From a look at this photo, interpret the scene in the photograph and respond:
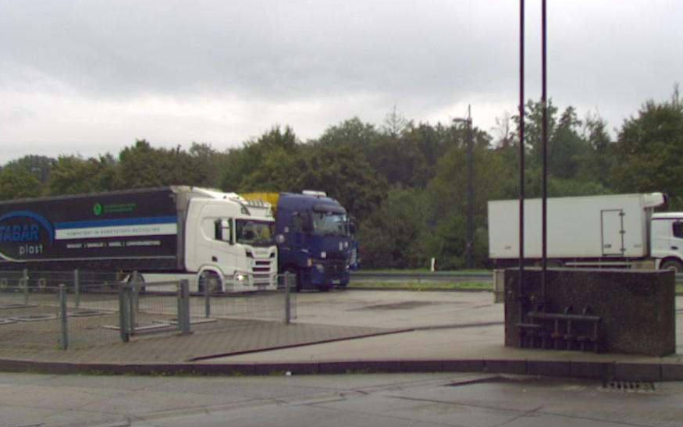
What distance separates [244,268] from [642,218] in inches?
731

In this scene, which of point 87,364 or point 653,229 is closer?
point 87,364

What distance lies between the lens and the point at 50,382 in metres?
9.43

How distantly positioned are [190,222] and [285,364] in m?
20.2

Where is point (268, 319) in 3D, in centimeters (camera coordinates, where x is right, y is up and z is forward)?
(-131, -185, 1393)

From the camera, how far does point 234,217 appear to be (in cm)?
2824

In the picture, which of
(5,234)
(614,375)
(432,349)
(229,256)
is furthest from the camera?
(5,234)

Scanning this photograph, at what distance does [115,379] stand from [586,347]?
598 centimetres

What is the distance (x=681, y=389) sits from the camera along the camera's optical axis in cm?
837

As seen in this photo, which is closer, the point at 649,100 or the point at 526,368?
the point at 526,368

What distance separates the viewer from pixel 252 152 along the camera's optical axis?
54923 mm

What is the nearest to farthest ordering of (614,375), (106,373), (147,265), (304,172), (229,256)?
(614,375) → (106,373) → (229,256) → (147,265) → (304,172)

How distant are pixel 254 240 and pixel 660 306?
68.4 ft

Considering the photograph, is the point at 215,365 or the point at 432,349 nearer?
the point at 215,365

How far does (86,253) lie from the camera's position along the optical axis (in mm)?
31485

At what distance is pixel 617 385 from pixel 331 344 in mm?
4314

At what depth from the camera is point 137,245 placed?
30245 millimetres

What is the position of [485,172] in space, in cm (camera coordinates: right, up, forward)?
(891, 241, 4803)

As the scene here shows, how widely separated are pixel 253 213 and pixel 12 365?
1900 centimetres

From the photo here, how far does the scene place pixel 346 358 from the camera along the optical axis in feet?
32.0

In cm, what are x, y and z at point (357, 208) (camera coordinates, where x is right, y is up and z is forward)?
(104, 29, 5313)

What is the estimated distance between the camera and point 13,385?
937cm

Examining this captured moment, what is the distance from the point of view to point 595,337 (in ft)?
32.1
